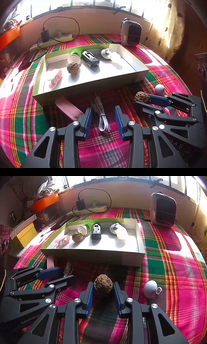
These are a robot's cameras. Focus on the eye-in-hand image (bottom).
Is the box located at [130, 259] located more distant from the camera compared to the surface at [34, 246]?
no

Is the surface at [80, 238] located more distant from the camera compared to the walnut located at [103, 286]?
yes

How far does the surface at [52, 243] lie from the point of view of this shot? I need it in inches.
8.5in

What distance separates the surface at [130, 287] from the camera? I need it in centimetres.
12.2cm

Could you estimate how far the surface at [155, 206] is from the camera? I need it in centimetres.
20.2cm

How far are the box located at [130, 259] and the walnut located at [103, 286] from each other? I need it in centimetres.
6.6cm

